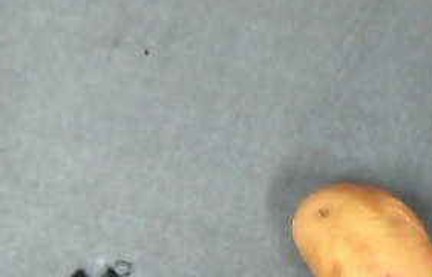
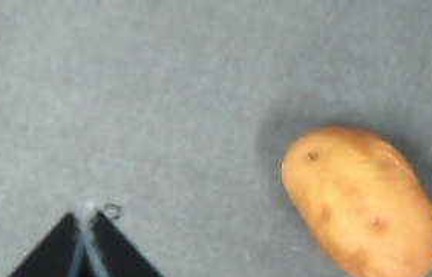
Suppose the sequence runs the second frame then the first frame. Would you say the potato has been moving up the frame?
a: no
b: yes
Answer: a
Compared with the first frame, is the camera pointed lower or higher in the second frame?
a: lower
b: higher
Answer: a
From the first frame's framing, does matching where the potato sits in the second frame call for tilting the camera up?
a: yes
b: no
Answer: b
